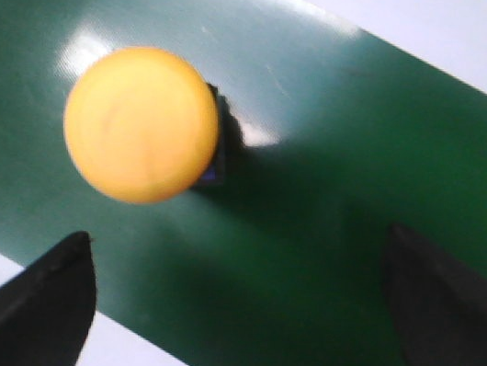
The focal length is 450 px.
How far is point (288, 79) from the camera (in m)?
0.182
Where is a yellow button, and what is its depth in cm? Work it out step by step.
Pixel: (141, 112)
Opposite edges: (106, 56), (175, 194)
Size in pixels = √((175 - 106)² + (194 - 56)²) = 154 px
Real size ≈ 3.8 cm
Depth = focal length × real size / size in pixels = 450 × 3.8 / 154 = 11.1 cm
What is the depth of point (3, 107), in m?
0.187
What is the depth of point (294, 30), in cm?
18.2
